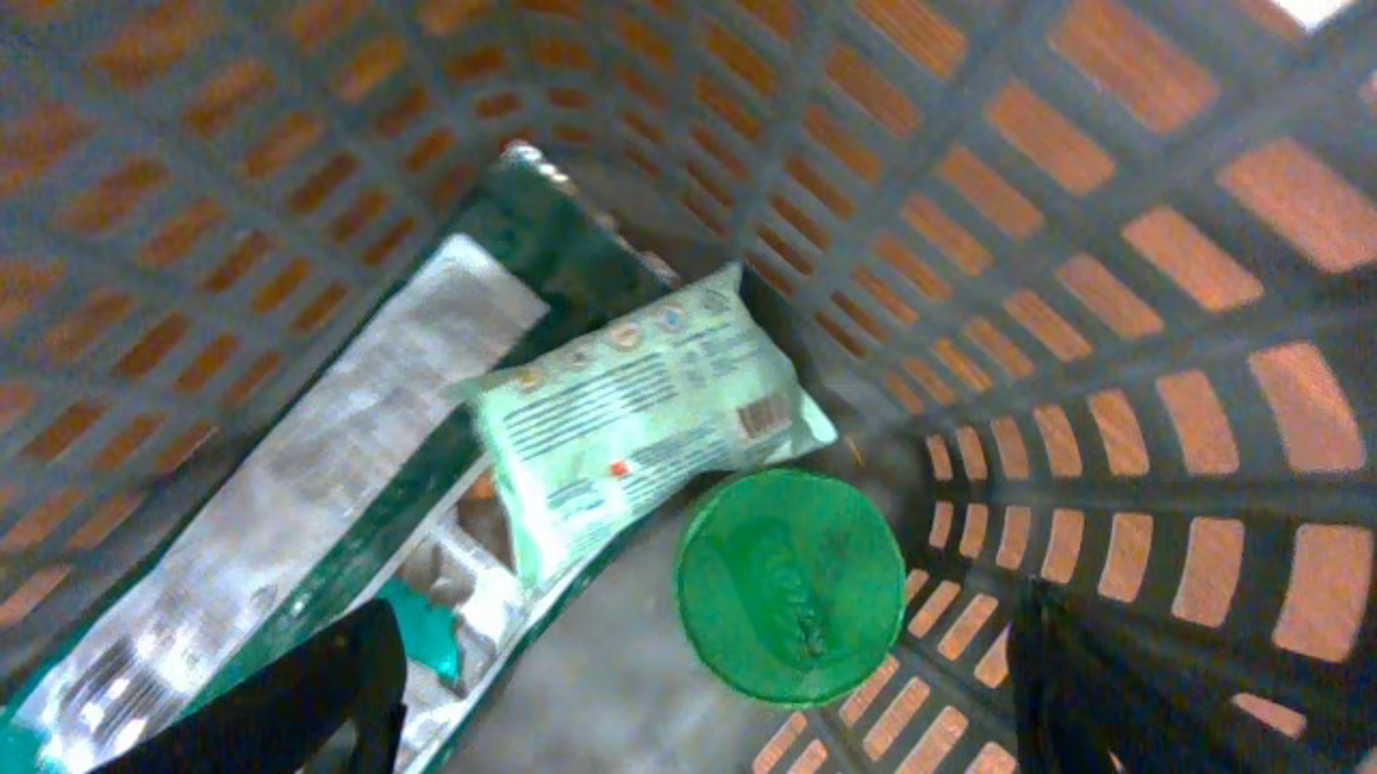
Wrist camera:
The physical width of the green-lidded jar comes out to 0.062 metres.
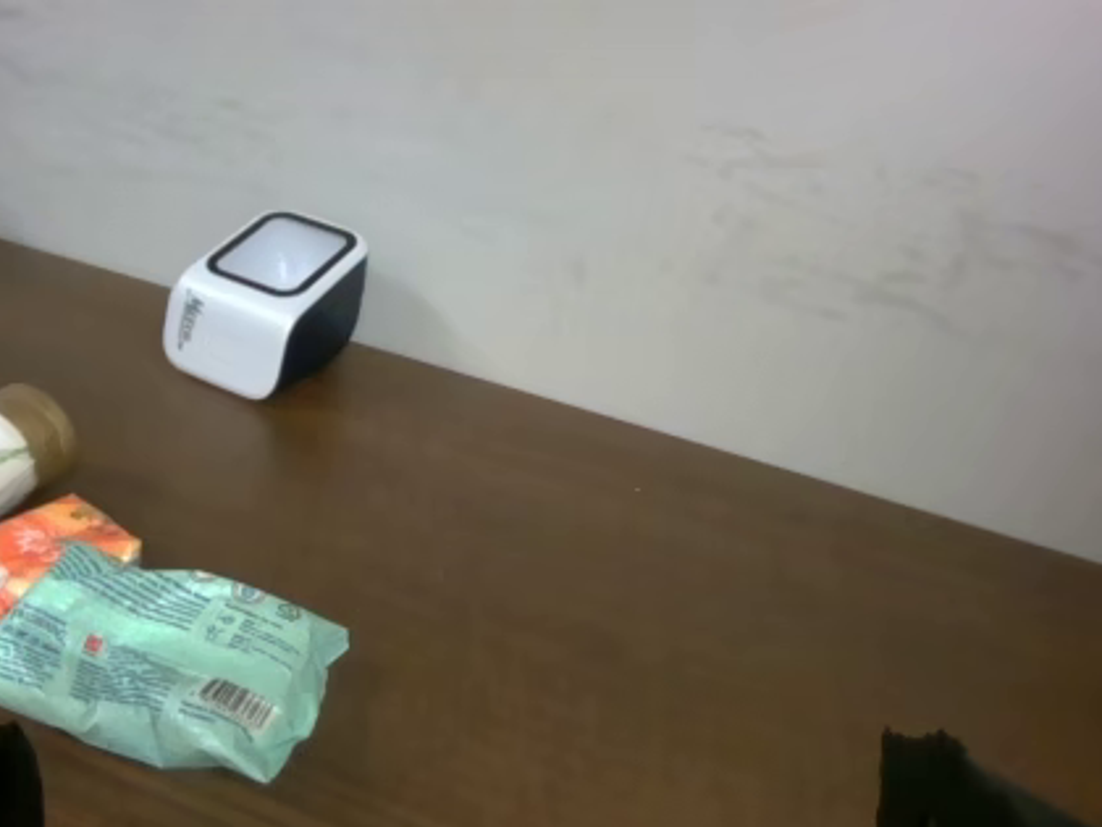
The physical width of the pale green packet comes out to 0.065 metres.
